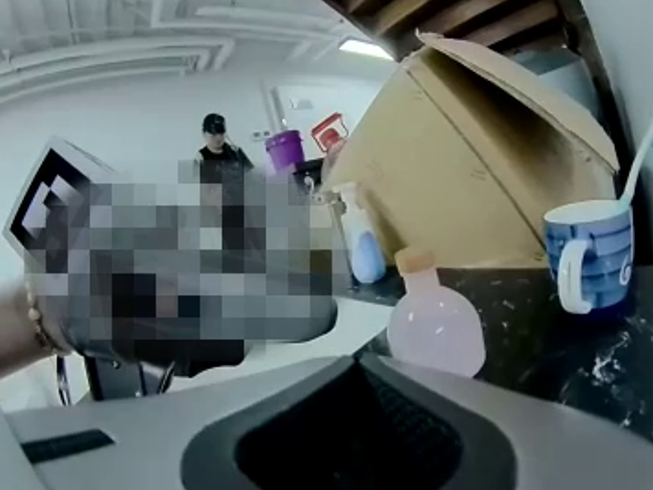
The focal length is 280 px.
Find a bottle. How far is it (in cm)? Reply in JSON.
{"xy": [437, 331], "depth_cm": 19.1}
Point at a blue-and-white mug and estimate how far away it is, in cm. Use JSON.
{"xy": [587, 257], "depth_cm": 18.2}
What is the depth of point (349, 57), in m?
3.654
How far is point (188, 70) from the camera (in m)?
2.198
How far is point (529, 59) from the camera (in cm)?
103.4
